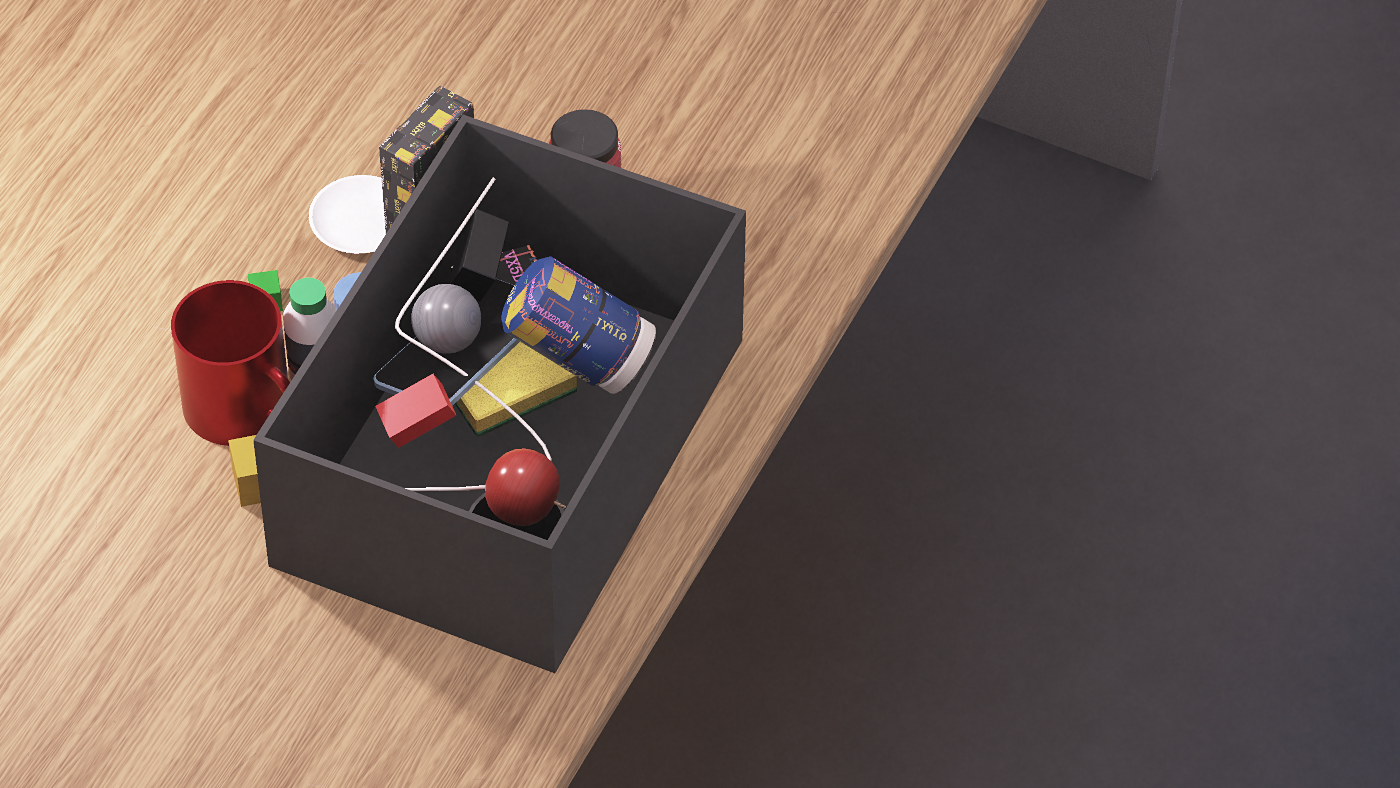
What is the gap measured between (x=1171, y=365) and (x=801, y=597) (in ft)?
1.646

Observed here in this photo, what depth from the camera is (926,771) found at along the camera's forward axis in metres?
4.112

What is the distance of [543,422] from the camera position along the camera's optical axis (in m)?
3.521

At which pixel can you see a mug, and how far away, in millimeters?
[228, 359], 3554 millimeters

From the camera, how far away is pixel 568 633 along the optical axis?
11.035 feet

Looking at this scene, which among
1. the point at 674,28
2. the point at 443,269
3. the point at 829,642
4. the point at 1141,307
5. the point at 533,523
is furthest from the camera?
the point at 1141,307

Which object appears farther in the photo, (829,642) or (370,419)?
(829,642)

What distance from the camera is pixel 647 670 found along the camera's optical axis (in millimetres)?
4183

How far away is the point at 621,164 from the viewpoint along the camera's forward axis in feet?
12.159

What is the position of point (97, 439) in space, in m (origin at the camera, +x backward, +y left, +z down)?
(-3.509, 0.507, 0.038)

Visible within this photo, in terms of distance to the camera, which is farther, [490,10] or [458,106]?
[490,10]

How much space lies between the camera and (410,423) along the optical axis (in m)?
3.356

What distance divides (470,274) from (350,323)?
0.115m

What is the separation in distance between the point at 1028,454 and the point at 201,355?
3.705 ft

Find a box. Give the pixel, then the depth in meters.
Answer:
(479, 253), 3.456 meters

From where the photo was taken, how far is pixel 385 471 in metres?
3.487

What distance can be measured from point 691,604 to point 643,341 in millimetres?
877

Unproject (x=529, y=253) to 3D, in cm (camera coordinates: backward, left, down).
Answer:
(-353.7, 14.5, -11.9)

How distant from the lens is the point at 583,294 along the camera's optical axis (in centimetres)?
337.8
